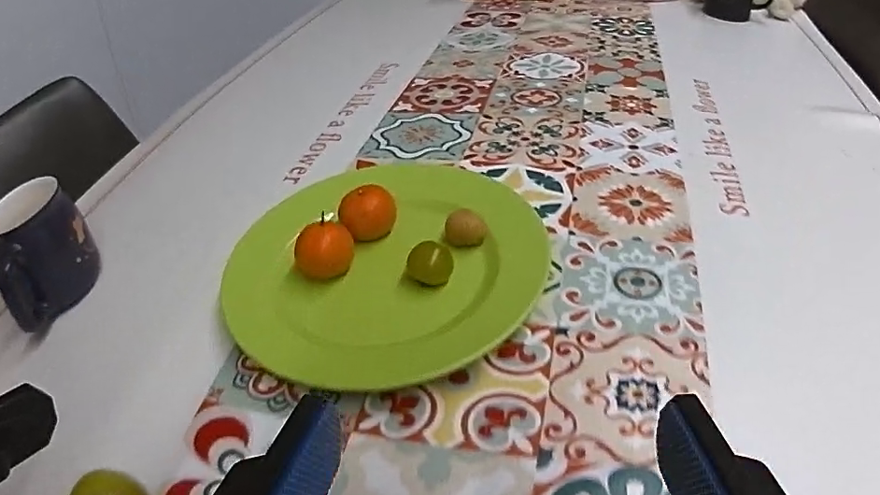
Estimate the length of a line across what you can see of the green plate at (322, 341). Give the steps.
True span ≈ 21.6 cm
Edge pixels: (222, 320), (546, 236)
Span in the image = √((546 − 222)² + (320 − 236)²) = 335 px
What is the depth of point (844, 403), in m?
0.29
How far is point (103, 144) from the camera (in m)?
0.56
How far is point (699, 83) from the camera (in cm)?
62.7
